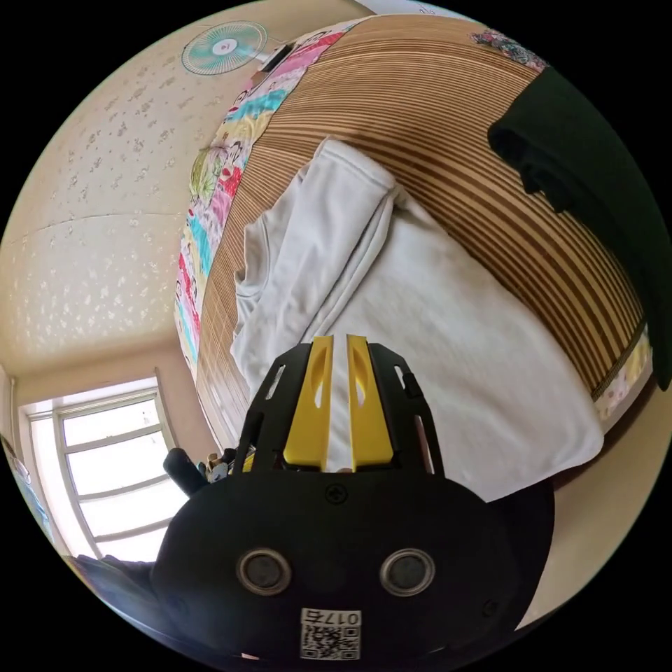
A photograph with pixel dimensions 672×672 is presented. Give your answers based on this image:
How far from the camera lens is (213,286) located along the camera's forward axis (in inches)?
25.57

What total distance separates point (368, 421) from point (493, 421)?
197 millimetres

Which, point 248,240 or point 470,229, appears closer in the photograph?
point 470,229

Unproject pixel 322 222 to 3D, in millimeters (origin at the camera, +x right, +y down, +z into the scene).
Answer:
(-19, -154, 226)

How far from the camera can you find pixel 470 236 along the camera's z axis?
16.2 cm

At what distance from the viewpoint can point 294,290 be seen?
0.918 ft

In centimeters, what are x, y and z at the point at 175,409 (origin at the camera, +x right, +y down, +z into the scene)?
(-151.7, 62.3, 141.4)

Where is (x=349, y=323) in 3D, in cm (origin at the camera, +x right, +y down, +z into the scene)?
(1.7, -2.5, 25.4)

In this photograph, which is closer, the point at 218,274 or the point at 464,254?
the point at 464,254

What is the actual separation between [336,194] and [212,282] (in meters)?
0.659

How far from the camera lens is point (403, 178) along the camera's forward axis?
0.188 meters

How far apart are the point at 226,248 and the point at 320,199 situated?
1.548ft

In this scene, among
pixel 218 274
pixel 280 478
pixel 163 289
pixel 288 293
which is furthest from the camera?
pixel 163 289

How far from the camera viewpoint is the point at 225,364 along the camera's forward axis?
668 mm

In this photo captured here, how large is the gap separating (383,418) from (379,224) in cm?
19.8

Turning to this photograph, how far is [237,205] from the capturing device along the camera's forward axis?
0.457 m

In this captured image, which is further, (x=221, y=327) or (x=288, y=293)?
(x=221, y=327)

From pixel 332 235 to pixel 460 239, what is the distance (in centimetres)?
15.0

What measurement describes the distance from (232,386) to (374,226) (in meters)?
0.709

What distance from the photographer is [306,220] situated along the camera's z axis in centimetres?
23.8

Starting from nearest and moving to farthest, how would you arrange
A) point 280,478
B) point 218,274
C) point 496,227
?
point 280,478 → point 496,227 → point 218,274

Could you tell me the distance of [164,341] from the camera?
1533mm

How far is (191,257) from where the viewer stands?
0.864 meters
